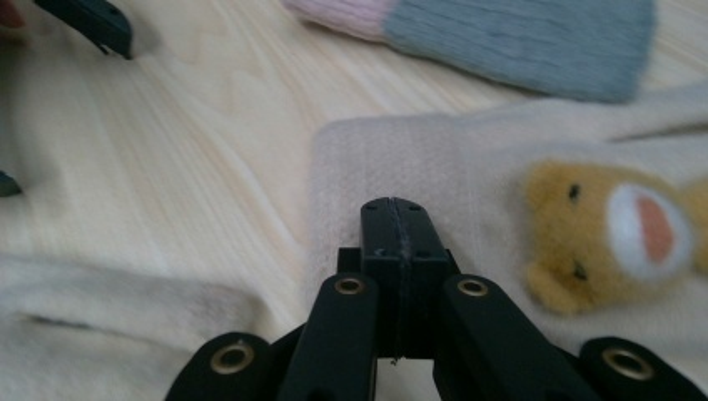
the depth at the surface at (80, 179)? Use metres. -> The camera is separated from the surface at (80, 179) by 0.150 m.
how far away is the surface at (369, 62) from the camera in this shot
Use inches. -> Measured from the camera, the surface at (369, 62) is 6.5 in away.
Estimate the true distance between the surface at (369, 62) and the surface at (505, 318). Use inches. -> The 3D distance between the surface at (369, 62) and the surface at (505, 318) comes to 5.3 in.
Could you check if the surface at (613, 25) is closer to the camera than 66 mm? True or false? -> False
